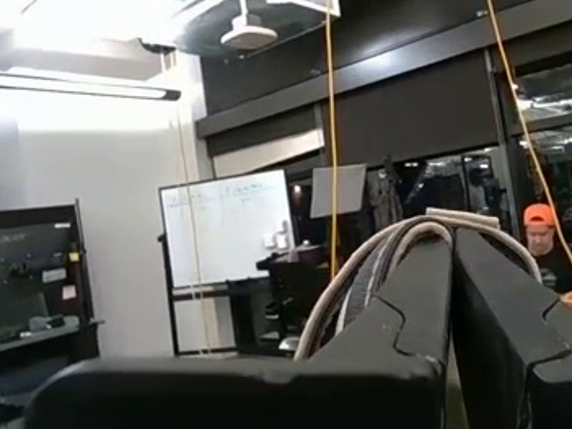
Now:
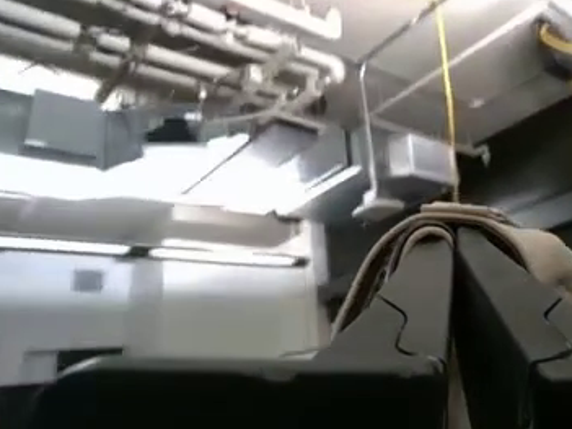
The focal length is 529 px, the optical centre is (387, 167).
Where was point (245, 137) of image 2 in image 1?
out of view
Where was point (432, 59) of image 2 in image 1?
out of view
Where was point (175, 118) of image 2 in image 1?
out of view
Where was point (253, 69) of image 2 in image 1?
out of view
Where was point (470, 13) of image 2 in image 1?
out of view
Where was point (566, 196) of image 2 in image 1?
[445, 34]
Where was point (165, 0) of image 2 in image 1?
out of view
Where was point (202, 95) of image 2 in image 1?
out of view
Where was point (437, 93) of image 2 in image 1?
out of view
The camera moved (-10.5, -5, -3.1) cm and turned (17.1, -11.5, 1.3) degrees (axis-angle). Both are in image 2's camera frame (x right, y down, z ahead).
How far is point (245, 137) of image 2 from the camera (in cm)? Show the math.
Match in image 1: out of view, so can't triangulate
Estimated depth ≈ 318.8 cm
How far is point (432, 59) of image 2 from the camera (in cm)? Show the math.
Match in image 1: out of view, so can't triangulate
Estimated depth ≈ 329.1 cm
